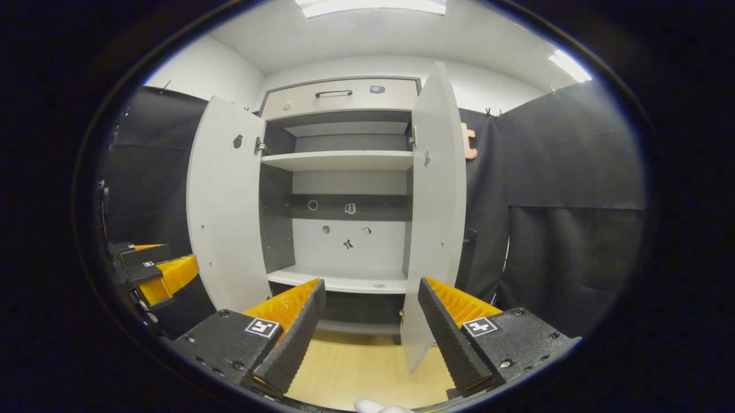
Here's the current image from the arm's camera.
Prompt: If you measured straight from the spot at pixel (x=285, y=122) to the spot at pixel (x=340, y=276) with a ruler, what would you get? In centimeters, please.
Response: 68.1 centimetres

Prompt: farther from camera: the spot at pixel (x=336, y=119) than the spot at pixel (x=360, y=239)? (yes/no)
Response: no

Prompt: The spot at pixel (x=336, y=119) from the spot at pixel (x=360, y=239), distance? In centimeters, please.
Response: 57.8 centimetres

Prompt: Estimate the camera's range to the spot at pixel (x=297, y=233). In centimeters, please.
Response: 84.7 centimetres

Prompt: Give the depth of the spot at pixel (x=372, y=267) relative to the camera. In centimeters, please.
Response: 83.3 centimetres

Prompt: From where this photo was taken, how far away is the spot at pixel (x=285, y=122)? In centimeters, please.
Response: 51.8 centimetres

Prompt: Work out how far the spot at pixel (x=302, y=208) is from the camera's viewpoint. In centimeters, please.
Response: 83.3 centimetres

Prompt: Measure how far the spot at pixel (x=302, y=208) and the spot at pixel (x=297, y=233) are from each other. In centimeters, please.
Response: 14.2 centimetres

